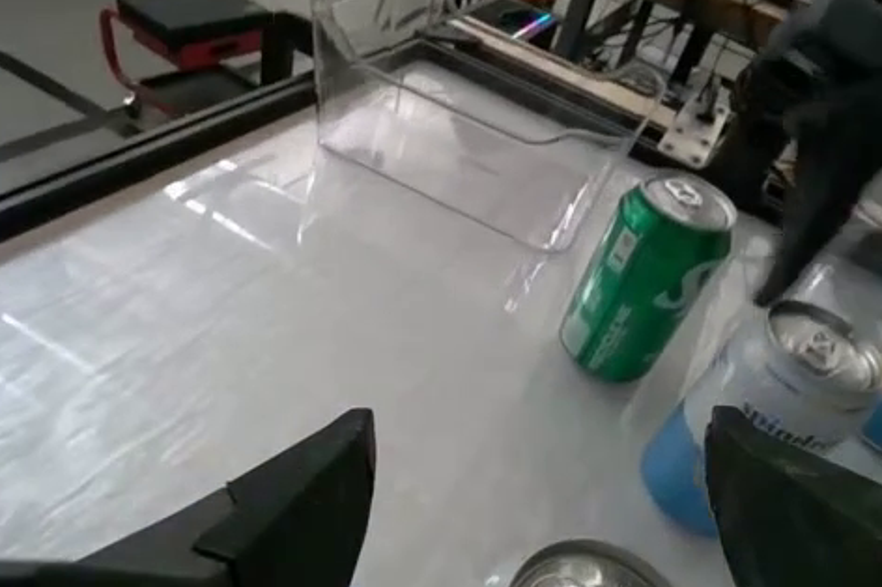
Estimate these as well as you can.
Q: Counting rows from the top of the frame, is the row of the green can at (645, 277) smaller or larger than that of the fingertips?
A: The row number is smaller for the green can at (645, 277).
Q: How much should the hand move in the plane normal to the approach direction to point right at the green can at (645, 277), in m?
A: To line the gripper up with the green can at (645, 277) in its own frame, it should move 0.074 m right and 0.026 m down.
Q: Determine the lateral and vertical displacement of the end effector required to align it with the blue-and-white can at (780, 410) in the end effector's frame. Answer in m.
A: It's 0.112 m right and 0.060 m down in the gripper's frame.
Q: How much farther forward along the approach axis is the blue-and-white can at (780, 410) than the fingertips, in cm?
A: Approximately 13.1 cm.
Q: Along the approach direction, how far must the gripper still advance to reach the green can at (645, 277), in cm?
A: About 22.3 cm along the axis.
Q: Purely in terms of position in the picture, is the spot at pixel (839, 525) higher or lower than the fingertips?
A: In the picture, the spot at pixel (839, 525) appears lower than the fingertips.
